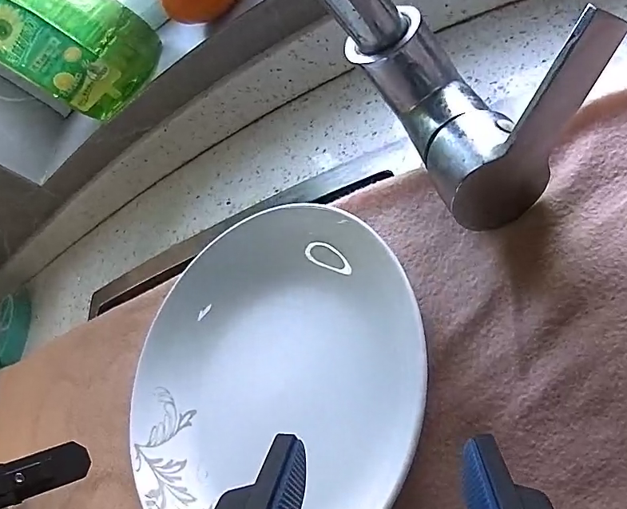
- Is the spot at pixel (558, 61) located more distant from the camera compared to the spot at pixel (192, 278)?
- No
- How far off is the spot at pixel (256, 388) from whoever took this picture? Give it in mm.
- Somewhere near 241 mm.
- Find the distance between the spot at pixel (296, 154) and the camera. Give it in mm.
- I'd say 364 mm.
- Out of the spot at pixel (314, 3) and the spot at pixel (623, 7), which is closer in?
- The spot at pixel (623, 7), I think.
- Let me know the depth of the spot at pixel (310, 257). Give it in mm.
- Depth: 238 mm.
